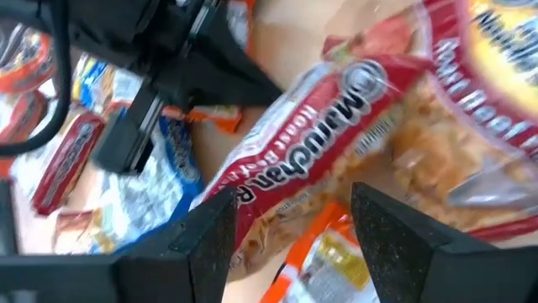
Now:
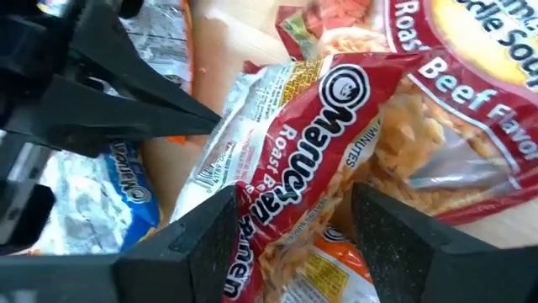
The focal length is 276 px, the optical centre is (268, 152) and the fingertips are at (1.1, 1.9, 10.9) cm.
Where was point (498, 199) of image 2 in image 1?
[531, 220]
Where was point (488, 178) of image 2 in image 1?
[522, 200]
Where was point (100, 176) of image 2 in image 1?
[159, 153]
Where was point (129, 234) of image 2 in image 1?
[178, 205]
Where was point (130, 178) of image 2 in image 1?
[184, 157]
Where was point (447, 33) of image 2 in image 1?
[484, 70]
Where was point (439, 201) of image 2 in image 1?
[473, 218]
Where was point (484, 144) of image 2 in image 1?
[520, 169]
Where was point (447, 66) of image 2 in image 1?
[486, 97]
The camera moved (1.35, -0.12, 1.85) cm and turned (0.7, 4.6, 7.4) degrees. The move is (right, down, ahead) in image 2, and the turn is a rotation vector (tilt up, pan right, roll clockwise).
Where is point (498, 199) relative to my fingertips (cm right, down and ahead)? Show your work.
In image 1: (531, 220)
Lens distortion: small
With the camera's turn undone = (531, 220) rotated by (-0.7, -4.6, -7.4) degrees = (498, 188)
Disparity in y = 188 - 199 = -11 px
Pixels from centre = 188 - 152 = 36 px
Depth = (focal length · move down - pixels from centre · move ahead) / disparity = (276 · (-0.12) - 36 · 1.85) / (-11) = (-33.12 - 66.6) / (-11) = -99.72 / (-11) = 9.1 cm
Right of the camera ≈ 7.7 cm
Down from the camera ≈ 1.6 cm
Offset = (right, down, depth) - fingertips = (7.7, 1.6, 9.1) - (1.1, 1.9, 10.9) = (6.6, -0.3, -1.8) cm
Between the fingers? no
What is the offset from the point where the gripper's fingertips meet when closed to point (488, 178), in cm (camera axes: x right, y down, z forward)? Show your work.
In image 1: (522, 200)
Lens distortion: small
With the camera's turn undone = (522, 200) rotated by (-0.7, -4.6, -7.4) degrees = (488, 171)
Disparity in y = 171 - 178 = -7 px, too small to triangulate
Estimated depth ≈ 9.5 cm
Right of the camera = (x - centre x) · depth / focal length = (488 - 268) · 9.5 / 276 = 7.6 cm
Down from the camera = (y - centre y) · depth / focal length = (178 - 152) · 9.5 / 276 = 0.9 cm
Offset = (right, down, depth) - fingertips = (7.6, 0.9, 9.5) - (1.1, 1.9, 10.9) = (6.5, -1.0, -1.4) cm
Between the fingers? no
